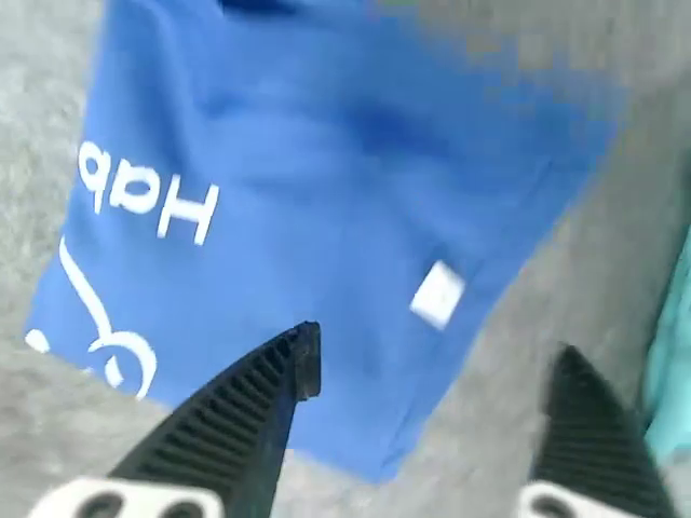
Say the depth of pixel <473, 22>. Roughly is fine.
16cm
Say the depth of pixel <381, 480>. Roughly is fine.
22cm
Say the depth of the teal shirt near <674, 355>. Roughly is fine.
18cm
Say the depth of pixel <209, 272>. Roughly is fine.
19cm
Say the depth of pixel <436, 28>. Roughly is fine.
16cm
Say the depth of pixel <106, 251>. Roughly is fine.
19cm
